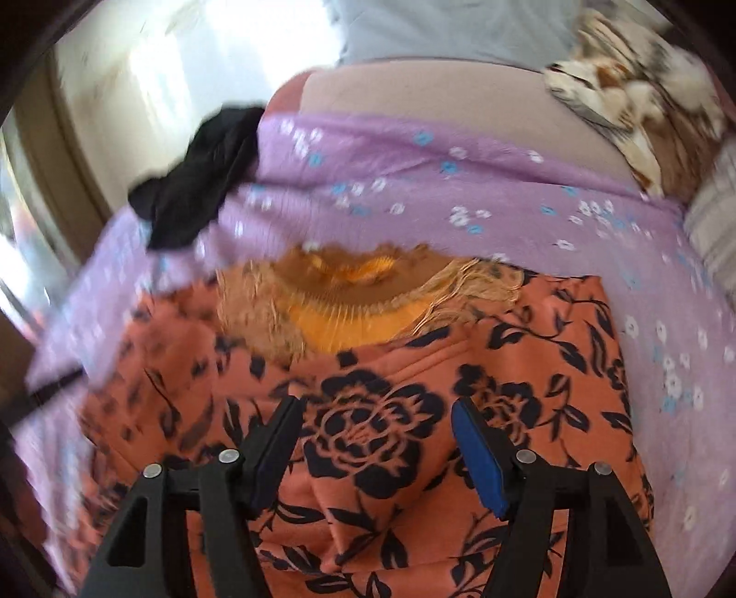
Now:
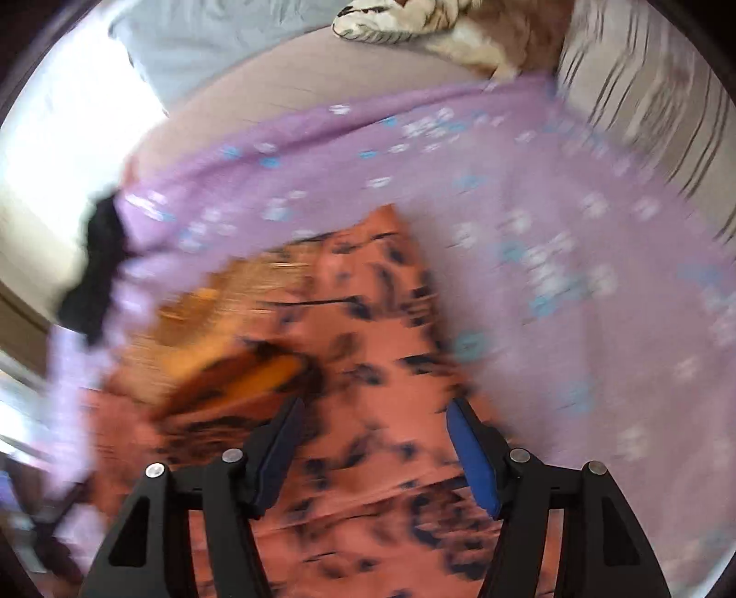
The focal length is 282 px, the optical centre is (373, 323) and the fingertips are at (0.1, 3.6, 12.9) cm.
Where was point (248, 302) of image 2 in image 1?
[452, 300]
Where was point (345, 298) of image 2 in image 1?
[561, 341]
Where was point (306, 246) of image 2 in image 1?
[519, 274]
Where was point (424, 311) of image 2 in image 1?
[621, 380]
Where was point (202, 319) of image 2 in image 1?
[375, 289]
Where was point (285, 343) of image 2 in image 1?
[494, 359]
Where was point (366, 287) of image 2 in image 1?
[581, 340]
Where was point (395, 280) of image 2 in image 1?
[605, 346]
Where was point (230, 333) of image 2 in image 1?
[420, 321]
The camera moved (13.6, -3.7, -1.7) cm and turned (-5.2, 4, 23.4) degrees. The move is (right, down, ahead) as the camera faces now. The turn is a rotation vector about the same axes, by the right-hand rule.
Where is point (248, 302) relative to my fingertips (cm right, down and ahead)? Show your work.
In image 1: (452, 300)
Lens distortion: small
Without the rotation = (452, 300) rotated by (5.2, -4, -23.4) degrees = (412, 249)
Parallax in x = 412 - 248 = 164 px
Pixels from centre = 412 - 373 = 39 px
Depth = (focal length · move right - pixels from centre · move ahead) / parallax = (282 · 13.6 - 39 · (-1.7)) / 164 = (3835.2 - (-66.3)) / 164 = 3901.5 / 164 = 23.8 cm
Right of the camera ≈ -11.4 cm
Down from the camera ≈ -1.8 cm
From the fingertips = (right, down, depth) - fingertips = (-11.4, -1.8, 23.8) - (0.1, 3.6, 12.9) = (-11.5, -5.4, 10.9) cm
Would the fingertips close on that exact spot? no
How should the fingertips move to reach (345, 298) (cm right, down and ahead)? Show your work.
In image 1: (561, 341)
Lens distortion: too large to triangulate
Estimated depth ≈ 20.3 cm
Right of the camera = (x - centre x) · depth / focal length = (345 - 373) · 20.3 / 282 = -2.0 cm
Down from the camera = (y - centre y) · depth / focal length = (298 - 323) · 20.3 / 282 = -1.8 cm
From the fingertips = (right, down, depth) - fingertips = (-2.0, -1.8, 20.3) - (0.1, 3.6, 12.9) = (-2.1, -5.4, 7.4) cm
Would the fingertips close on that exact spot? no
